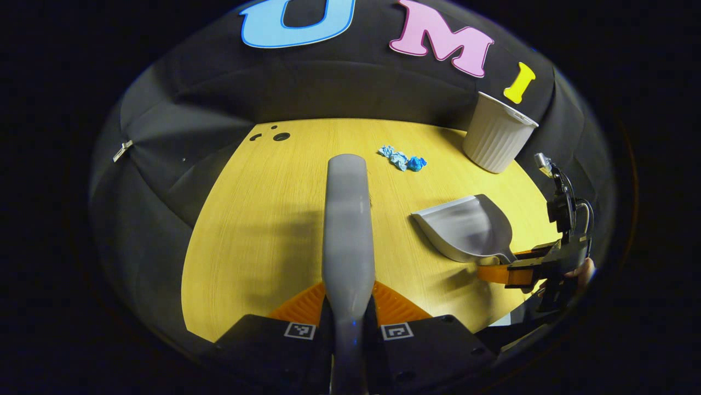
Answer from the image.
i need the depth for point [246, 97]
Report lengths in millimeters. Point [246, 97] sits 389 mm from the camera.
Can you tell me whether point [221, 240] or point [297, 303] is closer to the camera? In the depth comparison of point [221, 240] and point [297, 303], the closer one is point [297, 303].
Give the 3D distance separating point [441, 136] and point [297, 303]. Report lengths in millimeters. The segment joining point [441, 136] and point [297, 303] has a length of 702 mm.
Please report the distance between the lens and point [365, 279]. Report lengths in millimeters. In this image, the depth of point [365, 279] is roughly 96 mm.
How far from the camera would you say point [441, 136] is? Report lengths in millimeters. Point [441, 136] appears at a camera distance of 562 mm.
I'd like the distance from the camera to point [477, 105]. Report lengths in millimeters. The distance between the lens and point [477, 105] is 361 mm.
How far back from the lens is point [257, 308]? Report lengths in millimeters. Along the camera's viewing axis, point [257, 308] is 186 mm out.
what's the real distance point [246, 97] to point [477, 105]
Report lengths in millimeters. Point [477, 105] lies at a distance from point [246, 97] of about 727 mm.
